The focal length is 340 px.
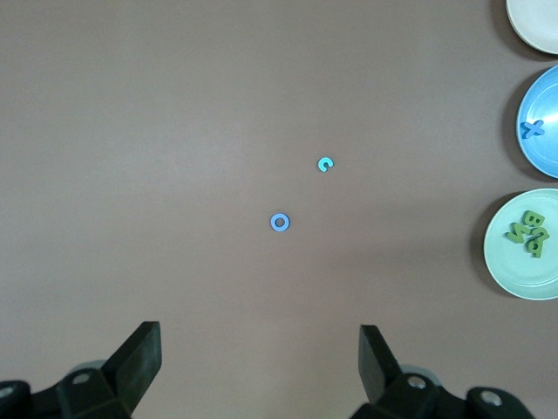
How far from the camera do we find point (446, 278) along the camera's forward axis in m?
0.623

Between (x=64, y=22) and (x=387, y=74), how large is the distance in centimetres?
58.5

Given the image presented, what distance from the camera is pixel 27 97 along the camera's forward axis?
0.619 meters

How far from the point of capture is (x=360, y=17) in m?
0.579

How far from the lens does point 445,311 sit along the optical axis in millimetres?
629

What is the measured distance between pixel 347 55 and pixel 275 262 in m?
0.391

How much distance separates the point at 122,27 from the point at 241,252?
0.458 m

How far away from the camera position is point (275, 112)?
1.979ft

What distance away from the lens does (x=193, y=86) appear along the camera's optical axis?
1.982 feet

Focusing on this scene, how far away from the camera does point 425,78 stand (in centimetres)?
58.5

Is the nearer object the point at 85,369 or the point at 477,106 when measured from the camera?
the point at 85,369

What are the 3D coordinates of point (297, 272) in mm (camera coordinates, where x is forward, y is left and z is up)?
(634, -30, -111)

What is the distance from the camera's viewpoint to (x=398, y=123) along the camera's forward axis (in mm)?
596

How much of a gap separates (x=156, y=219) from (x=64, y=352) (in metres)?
0.337

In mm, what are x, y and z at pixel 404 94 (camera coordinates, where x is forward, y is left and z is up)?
(590, -215, 208)

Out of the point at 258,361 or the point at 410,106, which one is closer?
the point at 410,106
